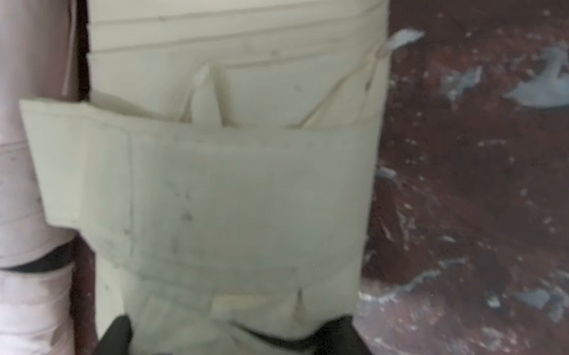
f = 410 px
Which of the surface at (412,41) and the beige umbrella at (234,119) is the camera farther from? The surface at (412,41).
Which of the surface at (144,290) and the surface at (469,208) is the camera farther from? The surface at (469,208).
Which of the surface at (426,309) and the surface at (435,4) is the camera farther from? The surface at (426,309).
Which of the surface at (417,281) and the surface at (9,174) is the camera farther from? The surface at (417,281).
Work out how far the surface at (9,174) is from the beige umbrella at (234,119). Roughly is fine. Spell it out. Six centimetres.
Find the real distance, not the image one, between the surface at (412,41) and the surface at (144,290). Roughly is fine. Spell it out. Eight centimetres.
